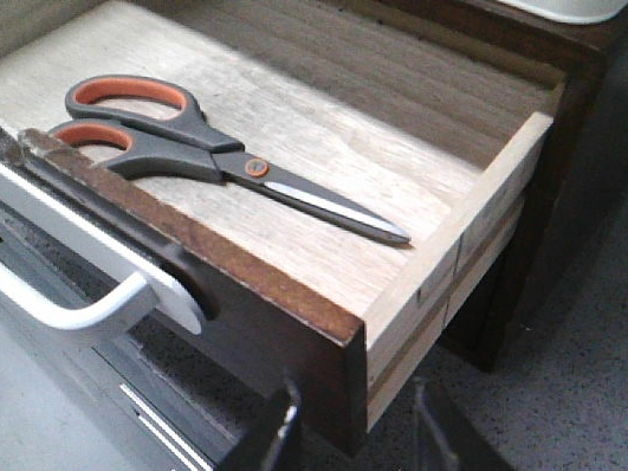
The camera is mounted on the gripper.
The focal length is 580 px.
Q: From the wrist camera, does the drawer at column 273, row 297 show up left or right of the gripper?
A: left
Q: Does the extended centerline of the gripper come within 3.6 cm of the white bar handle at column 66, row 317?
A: no
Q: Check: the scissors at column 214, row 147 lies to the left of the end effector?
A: yes
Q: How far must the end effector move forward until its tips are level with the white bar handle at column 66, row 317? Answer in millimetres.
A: 65 mm
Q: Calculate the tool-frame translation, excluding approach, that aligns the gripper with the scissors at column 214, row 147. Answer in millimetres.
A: left by 67 mm, up by 29 mm
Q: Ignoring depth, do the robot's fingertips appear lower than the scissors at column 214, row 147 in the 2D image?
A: yes
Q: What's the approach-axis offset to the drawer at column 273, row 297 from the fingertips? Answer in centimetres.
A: 4.4 cm
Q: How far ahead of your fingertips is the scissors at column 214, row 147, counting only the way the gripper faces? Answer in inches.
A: 7.2 in
